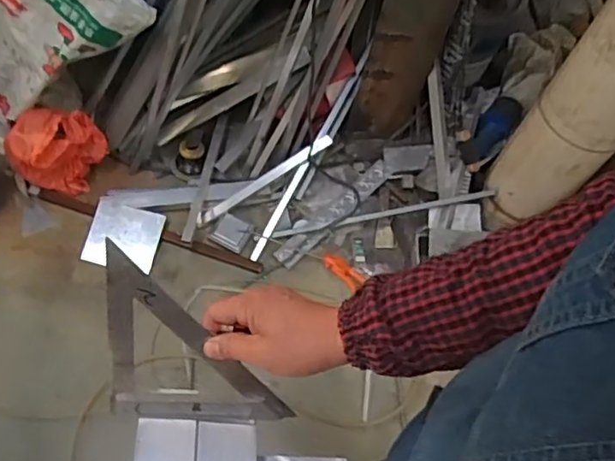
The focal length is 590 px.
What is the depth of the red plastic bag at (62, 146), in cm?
162.4
